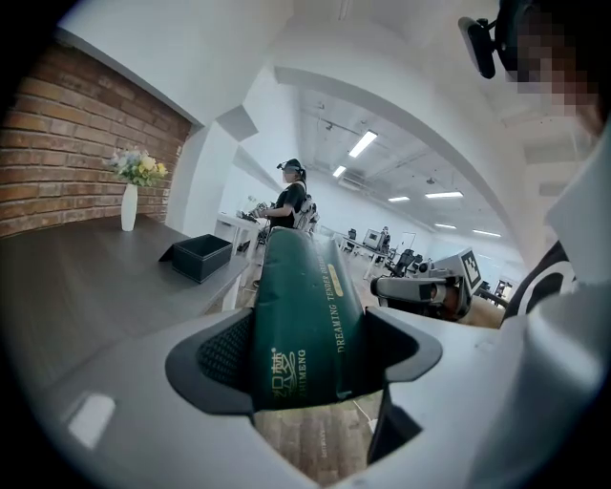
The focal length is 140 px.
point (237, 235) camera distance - 2170 mm
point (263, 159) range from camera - 1826 mm
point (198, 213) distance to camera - 942 mm
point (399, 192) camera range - 4643 mm
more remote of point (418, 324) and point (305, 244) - point (305, 244)
